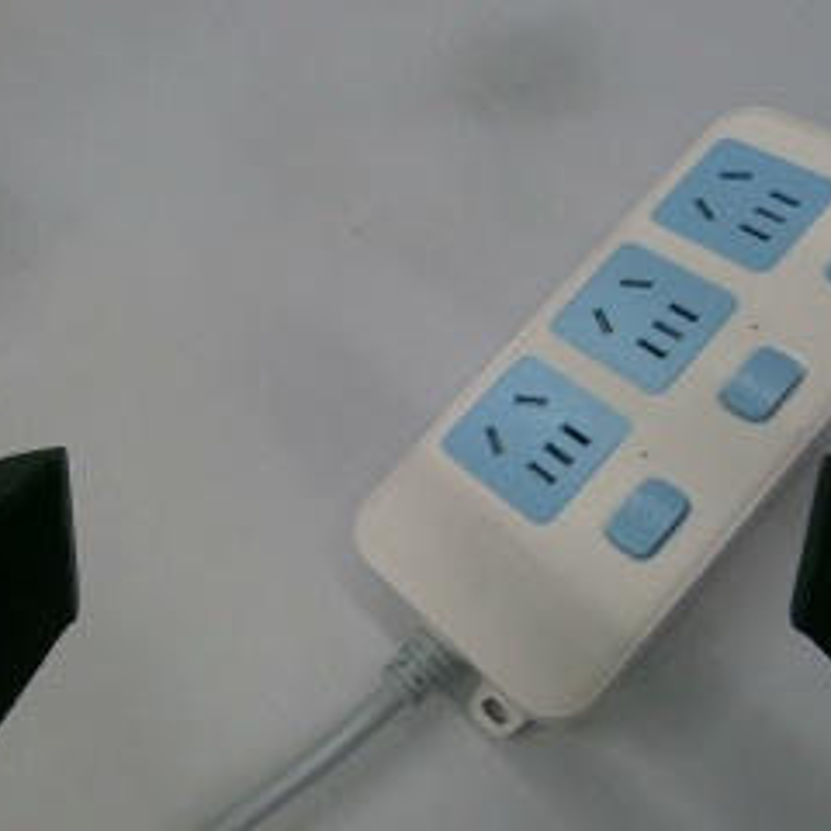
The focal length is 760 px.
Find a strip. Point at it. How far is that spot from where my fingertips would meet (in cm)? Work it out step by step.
Where the fingertips would meet: pixel (415, 459), depth ≈ 11.2 cm
Strip: pixel (663, 399), depth ≈ 17.8 cm
Ahead = object depth − fingertip depth = 17.8 − 11.2 = 6.6 cm
Right of the fingertips ≈ 6.4 cm
Down from the fingertips ≈ -1.0 cm
Total distance = √(ahead² + right² + down²) = √(6.6² + 6.4² + (-1.0)²) = 9.2 cm
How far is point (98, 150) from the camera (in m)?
0.33
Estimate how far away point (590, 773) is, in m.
0.17
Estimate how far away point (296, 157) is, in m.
0.29
